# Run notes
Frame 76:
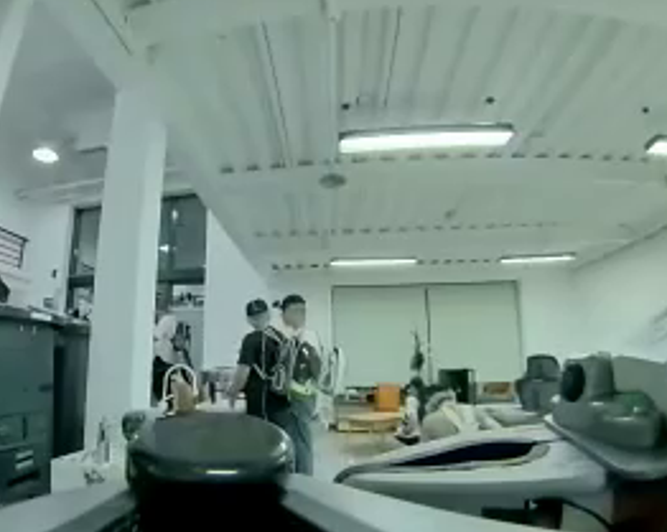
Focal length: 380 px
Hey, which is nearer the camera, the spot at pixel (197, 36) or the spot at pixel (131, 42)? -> spot at pixel (131, 42)
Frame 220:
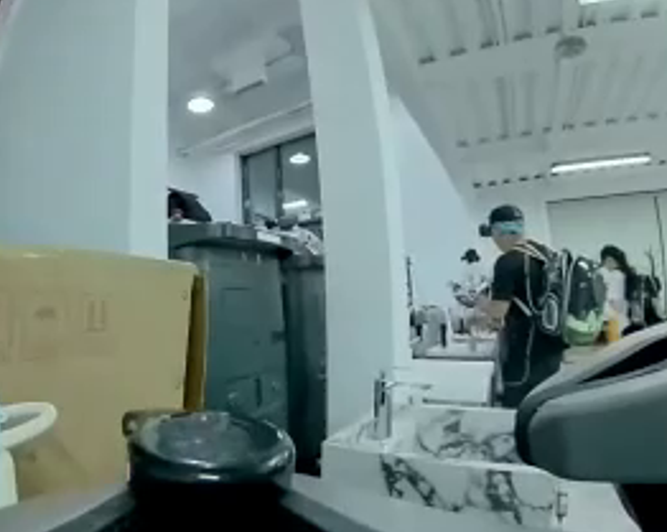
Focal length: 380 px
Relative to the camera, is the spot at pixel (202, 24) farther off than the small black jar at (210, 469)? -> Yes
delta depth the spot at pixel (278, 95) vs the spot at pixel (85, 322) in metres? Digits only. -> 5.93
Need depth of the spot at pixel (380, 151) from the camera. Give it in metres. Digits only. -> 1.38
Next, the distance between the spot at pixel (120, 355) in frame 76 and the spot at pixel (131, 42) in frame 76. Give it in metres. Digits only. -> 1.58
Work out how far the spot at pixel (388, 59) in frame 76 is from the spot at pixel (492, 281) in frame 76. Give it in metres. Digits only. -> 4.11
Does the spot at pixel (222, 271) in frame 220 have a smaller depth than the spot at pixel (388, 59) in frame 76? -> Yes
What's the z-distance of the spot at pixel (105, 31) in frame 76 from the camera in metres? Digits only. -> 1.45
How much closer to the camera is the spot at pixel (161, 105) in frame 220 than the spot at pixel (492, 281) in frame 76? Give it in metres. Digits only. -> 4.93
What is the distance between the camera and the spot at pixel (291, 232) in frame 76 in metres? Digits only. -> 4.82
